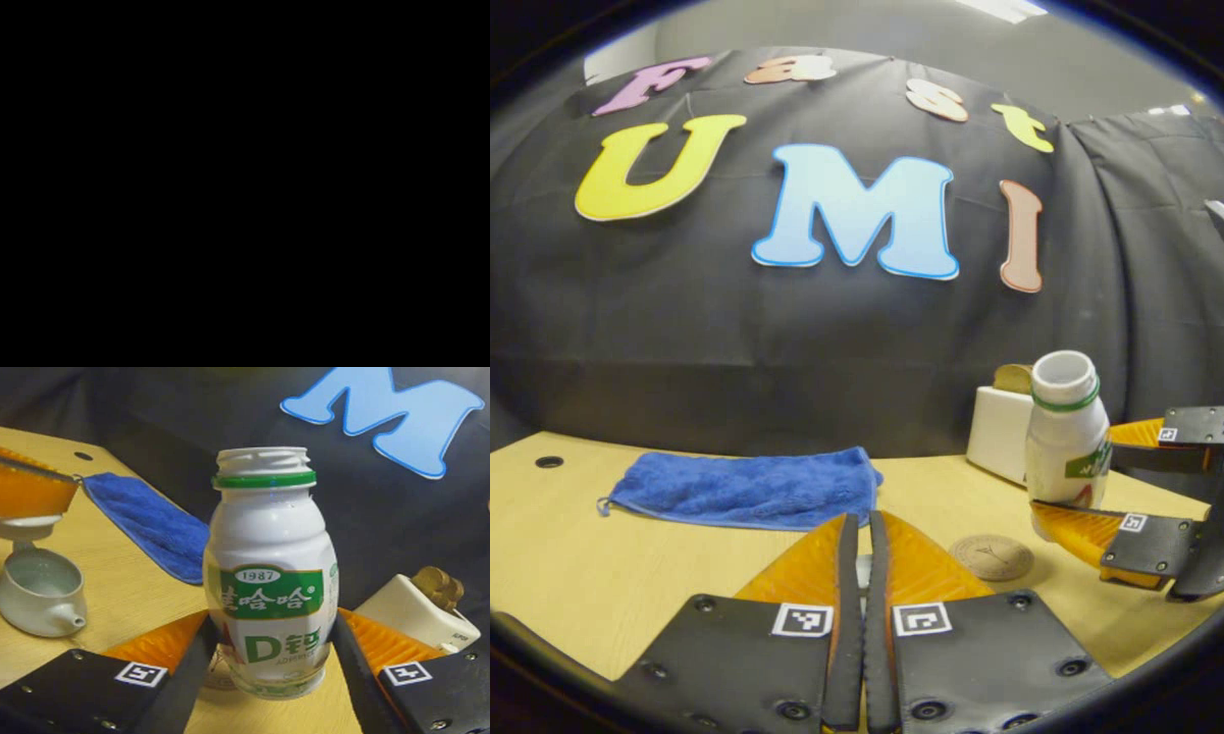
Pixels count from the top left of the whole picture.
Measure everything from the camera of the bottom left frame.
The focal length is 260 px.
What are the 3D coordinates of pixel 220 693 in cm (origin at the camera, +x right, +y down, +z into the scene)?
(-2.6, 16.1, 21.0)

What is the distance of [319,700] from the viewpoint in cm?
25.0

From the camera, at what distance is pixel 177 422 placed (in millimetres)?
557

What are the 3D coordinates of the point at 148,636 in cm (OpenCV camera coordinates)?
(-4.7, 4.8, 11.2)

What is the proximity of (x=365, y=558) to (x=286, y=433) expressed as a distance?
1.071 feet

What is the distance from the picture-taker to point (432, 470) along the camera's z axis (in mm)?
370

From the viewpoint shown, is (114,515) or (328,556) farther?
(114,515)

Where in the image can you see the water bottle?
[271, 578]

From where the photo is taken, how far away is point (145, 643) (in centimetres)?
10.5

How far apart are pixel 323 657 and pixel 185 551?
28.8cm

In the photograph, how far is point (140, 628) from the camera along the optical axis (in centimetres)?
22.6

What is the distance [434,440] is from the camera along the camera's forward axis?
35.3cm

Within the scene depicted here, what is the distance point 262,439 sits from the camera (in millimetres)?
485

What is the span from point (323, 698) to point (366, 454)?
47.3 cm

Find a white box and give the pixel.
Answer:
(417, 616)

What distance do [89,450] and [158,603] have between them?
0.644 m

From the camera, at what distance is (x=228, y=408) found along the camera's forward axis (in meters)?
0.499

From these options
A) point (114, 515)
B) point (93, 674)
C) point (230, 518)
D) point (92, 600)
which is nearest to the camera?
point (93, 674)

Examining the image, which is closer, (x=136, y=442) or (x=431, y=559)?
(x=431, y=559)
